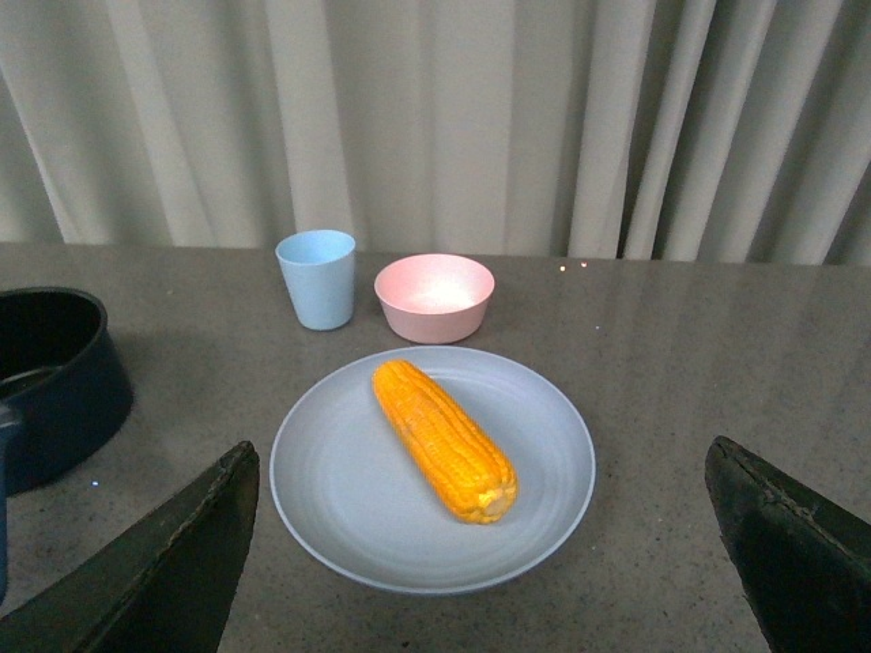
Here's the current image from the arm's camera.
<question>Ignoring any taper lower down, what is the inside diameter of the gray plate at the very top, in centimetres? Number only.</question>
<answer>22</answer>
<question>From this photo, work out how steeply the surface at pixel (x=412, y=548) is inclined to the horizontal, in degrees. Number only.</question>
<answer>2</answer>
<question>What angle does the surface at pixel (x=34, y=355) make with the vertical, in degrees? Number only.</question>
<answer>2</answer>
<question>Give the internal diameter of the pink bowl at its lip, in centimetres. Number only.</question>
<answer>12</answer>
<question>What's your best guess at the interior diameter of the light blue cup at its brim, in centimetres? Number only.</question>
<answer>7</answer>
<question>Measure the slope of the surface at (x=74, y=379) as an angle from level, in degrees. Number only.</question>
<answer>87</answer>
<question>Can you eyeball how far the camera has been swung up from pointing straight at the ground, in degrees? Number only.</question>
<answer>57</answer>
